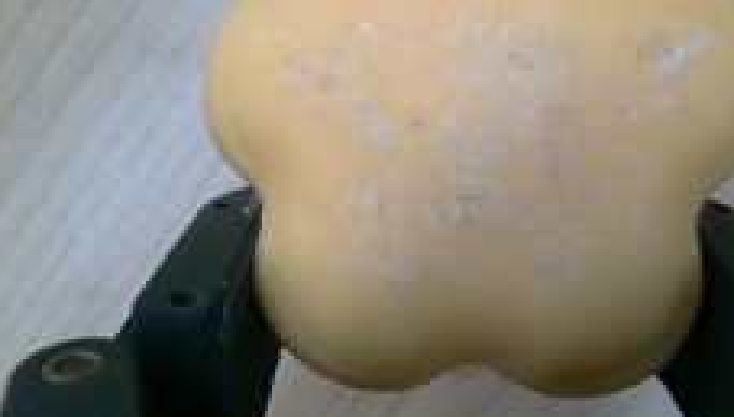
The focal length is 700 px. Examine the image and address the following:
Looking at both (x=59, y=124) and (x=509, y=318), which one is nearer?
(x=509, y=318)

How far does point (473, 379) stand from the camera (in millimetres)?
160

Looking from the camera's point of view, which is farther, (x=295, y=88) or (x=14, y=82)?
(x=14, y=82)

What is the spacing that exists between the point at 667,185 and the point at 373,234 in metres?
0.031

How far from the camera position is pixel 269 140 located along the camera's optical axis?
0.249 feet

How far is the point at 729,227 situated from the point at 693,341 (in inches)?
0.58

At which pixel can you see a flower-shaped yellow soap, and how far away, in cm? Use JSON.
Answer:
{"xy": [489, 117], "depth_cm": 7.1}

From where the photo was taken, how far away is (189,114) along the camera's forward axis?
0.159m

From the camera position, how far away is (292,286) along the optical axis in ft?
0.252

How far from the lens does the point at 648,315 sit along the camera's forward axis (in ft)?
0.245

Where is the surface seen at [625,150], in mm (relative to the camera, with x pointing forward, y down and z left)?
(71, -6, -26)

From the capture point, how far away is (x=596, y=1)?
0.070 m

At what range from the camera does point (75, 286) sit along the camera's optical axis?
0.550 ft

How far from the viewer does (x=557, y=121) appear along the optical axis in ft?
0.232

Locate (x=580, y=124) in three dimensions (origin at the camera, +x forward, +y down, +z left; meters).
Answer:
(0.071, -0.009, -0.022)

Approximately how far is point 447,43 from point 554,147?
0.015 meters
